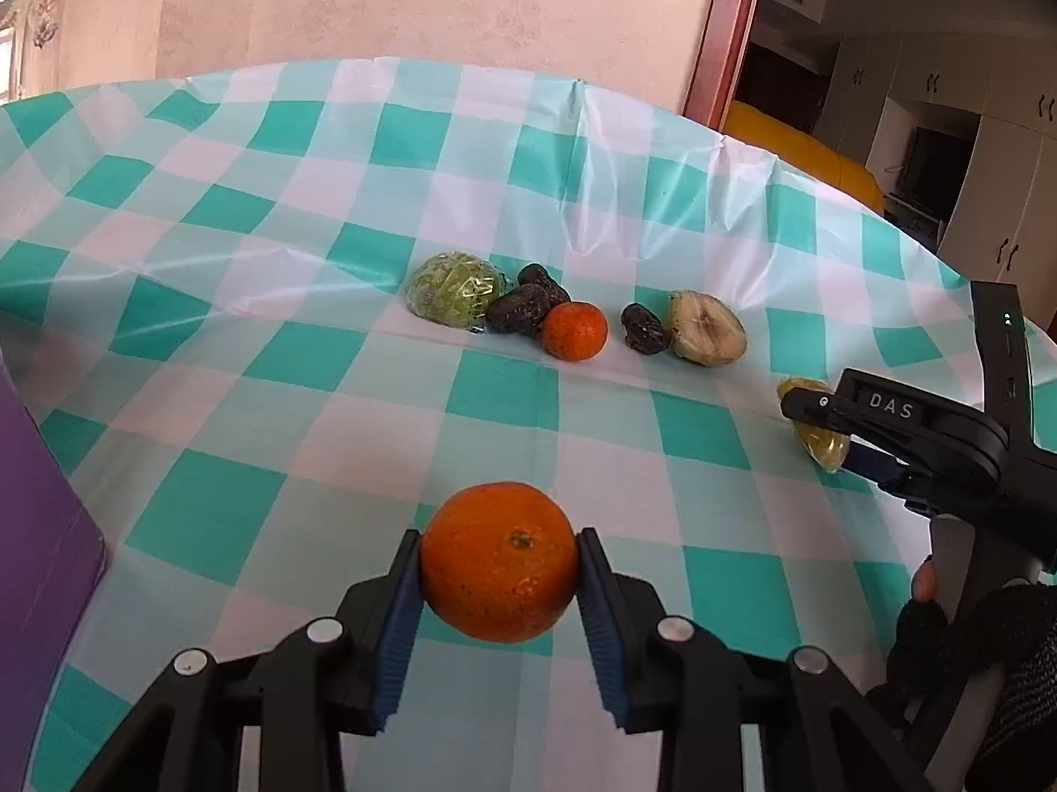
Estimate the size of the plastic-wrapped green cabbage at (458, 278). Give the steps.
True size ≈ 4.8 cm
Edges: (439, 323), (470, 254)
Apparent size = sqrt((470 - 439)^2 + (323 - 254)^2) = 76 px
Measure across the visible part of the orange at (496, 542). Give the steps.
True size ≈ 4.0 cm
Edges: (492, 483), (505, 641)
Apparent size = sqrt((505 - 492)^2 + (641 - 483)^2) = 159 px
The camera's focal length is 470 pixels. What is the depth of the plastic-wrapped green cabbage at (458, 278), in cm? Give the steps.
Depth = focal length * true size / apparent size = 470 * 4.8 / 76 = 29.7 cm
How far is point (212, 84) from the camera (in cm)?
28.5
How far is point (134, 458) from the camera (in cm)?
16.7
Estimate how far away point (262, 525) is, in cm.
16.0
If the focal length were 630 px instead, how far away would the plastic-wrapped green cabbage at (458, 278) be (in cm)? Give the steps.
Depth = focal length * true size / apparent size = 630 * 4.8 / 76 = 39.8 cm
